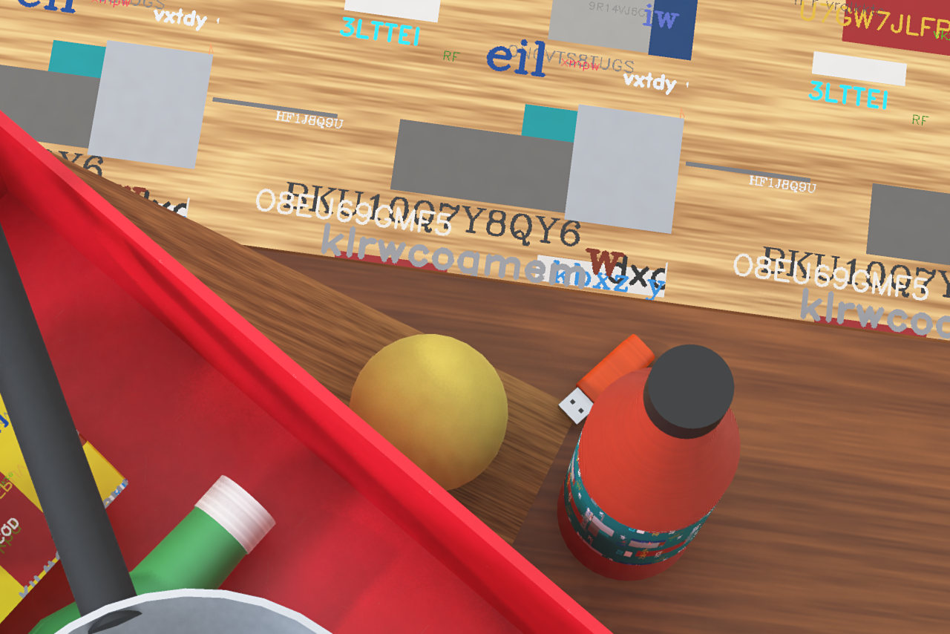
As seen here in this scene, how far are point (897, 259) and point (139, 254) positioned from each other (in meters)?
0.877

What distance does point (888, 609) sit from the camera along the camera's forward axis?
1.146 m

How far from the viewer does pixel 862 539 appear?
3.785 feet

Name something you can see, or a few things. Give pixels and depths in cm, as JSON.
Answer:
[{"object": "plug", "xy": [603, 376], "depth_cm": 115.8}]

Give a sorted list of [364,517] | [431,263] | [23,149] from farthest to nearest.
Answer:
[431,263] > [364,517] > [23,149]

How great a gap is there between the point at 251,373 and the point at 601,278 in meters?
0.746

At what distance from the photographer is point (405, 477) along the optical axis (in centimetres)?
103.9

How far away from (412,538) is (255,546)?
0.235 feet

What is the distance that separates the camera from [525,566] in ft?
3.356

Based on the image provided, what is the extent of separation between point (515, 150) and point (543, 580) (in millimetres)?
850

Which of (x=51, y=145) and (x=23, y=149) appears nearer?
(x=23, y=149)

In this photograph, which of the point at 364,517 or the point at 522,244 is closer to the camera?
the point at 364,517

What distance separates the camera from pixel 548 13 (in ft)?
6.137

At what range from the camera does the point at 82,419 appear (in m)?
1.149

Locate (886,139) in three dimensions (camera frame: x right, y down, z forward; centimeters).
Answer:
(28.5, -12.3, 185.7)

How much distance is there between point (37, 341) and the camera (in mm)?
1010

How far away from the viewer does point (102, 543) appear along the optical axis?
3.244 feet

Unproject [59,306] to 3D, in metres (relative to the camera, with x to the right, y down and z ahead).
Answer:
(-0.180, -0.005, 1.162)
